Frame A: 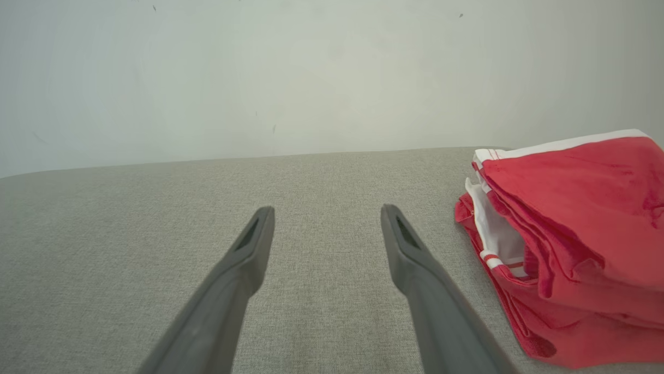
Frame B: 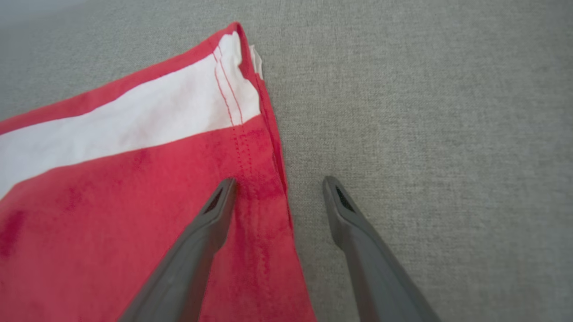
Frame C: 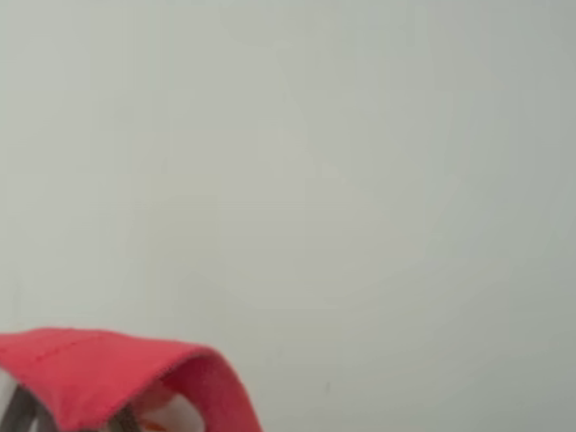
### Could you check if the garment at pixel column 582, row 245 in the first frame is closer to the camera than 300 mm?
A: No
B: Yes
B: Yes

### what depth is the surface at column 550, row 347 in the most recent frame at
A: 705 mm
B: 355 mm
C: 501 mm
C: 501 mm

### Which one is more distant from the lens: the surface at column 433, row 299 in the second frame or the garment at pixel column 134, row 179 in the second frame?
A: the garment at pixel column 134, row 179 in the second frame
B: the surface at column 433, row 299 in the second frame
A: the garment at pixel column 134, row 179 in the second frame

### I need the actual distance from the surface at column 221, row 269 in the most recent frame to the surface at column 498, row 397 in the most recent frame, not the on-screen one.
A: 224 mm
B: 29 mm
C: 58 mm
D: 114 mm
A: 224 mm

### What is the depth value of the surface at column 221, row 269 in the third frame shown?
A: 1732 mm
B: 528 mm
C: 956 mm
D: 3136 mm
B: 528 mm

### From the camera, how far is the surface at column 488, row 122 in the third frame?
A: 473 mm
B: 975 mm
A: 473 mm

